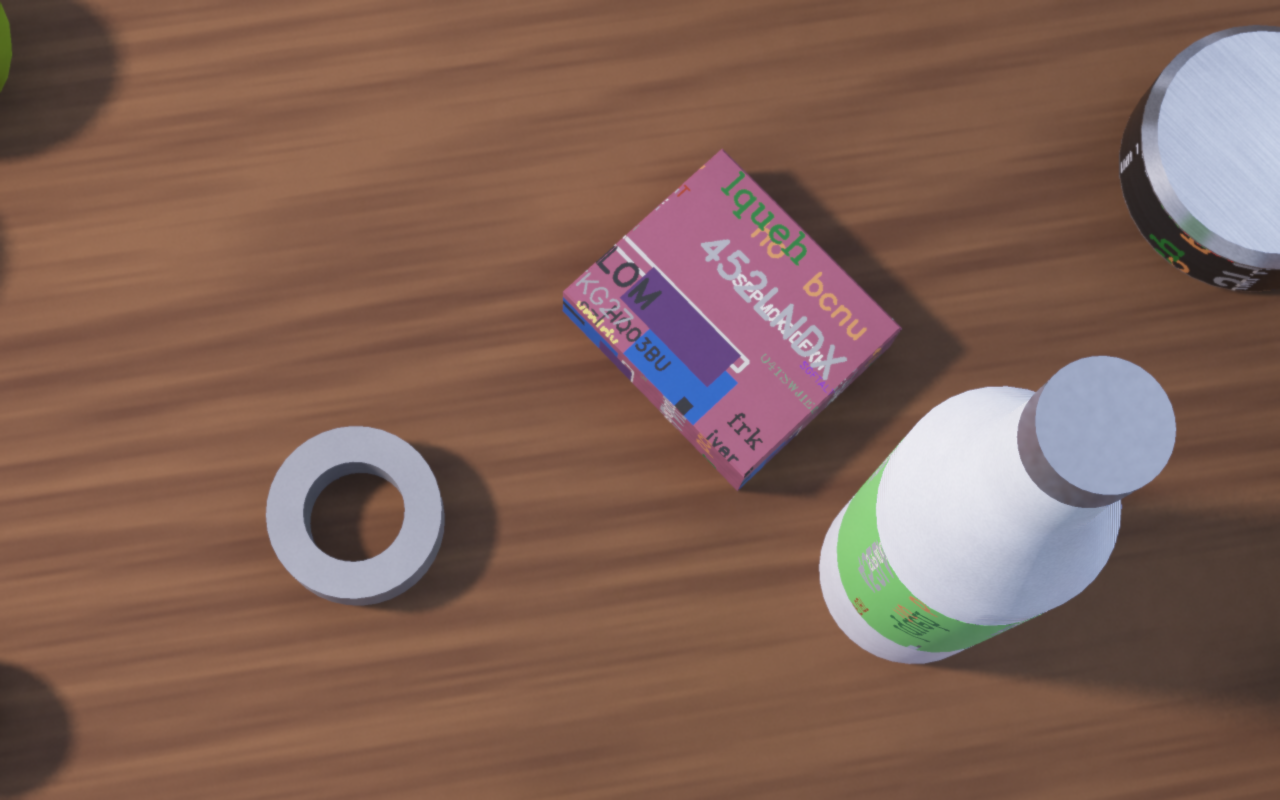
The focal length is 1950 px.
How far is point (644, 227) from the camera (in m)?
0.63
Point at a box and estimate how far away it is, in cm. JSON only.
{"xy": [729, 318], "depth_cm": 62.7}
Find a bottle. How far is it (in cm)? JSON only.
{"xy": [994, 510], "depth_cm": 46.0}
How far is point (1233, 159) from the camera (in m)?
0.64
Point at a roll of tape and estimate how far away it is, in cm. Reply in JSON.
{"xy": [336, 463], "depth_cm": 61.8}
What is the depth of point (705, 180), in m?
0.64
